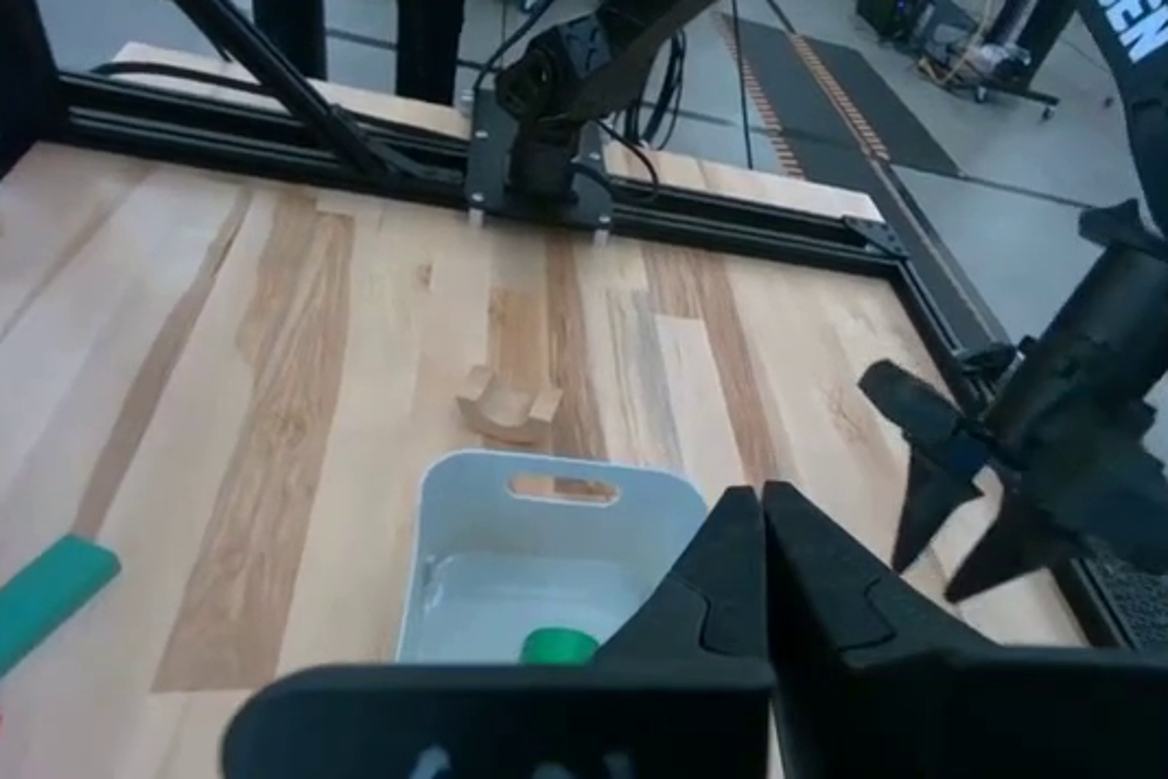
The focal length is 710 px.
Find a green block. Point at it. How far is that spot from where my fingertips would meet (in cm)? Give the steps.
Where the fingertips would meet: at (747, 515), depth ≈ 10.9 cm
Green block: at (62, 578), depth ≈ 30.8 cm
Ahead = object depth − fingertip depth = 30.8 − 10.9 = 19.9 cm
Right of the fingertips ≈ -28.3 cm
Down from the fingertips ≈ 6.3 cm
Distance = √(ahead² + right² + down²) = √(19.9² + (-28.3)² + 6.3²) = 35.2 cm
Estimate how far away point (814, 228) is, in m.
0.73
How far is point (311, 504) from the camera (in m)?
0.38
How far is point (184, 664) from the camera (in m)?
0.31
